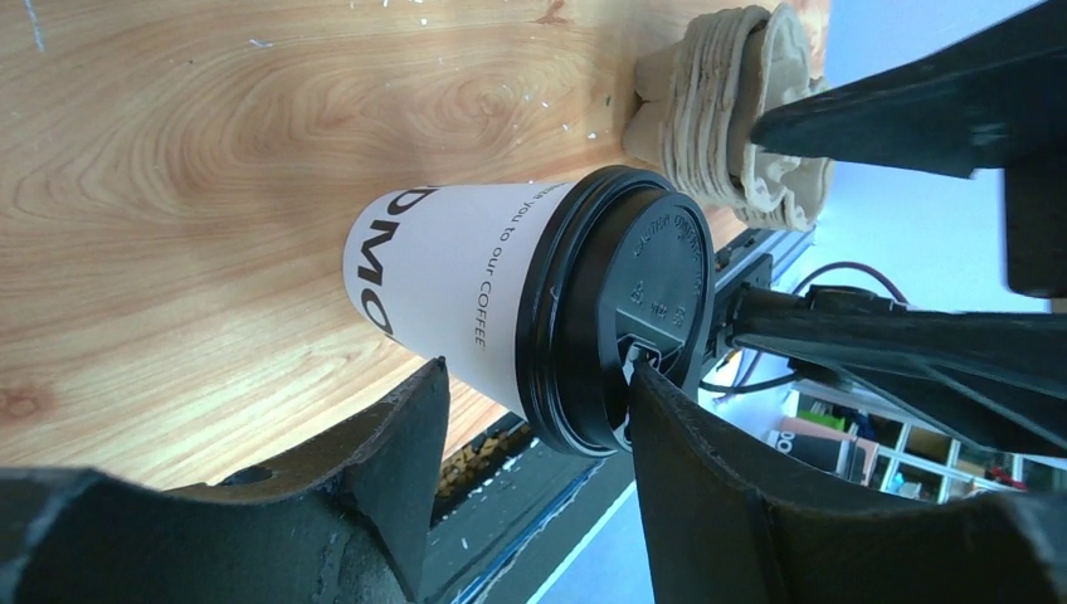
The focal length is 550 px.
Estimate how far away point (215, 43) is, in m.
0.164
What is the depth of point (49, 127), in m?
0.140
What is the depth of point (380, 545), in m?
0.079
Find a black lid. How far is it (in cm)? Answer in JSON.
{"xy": [617, 290], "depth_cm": 13.9}
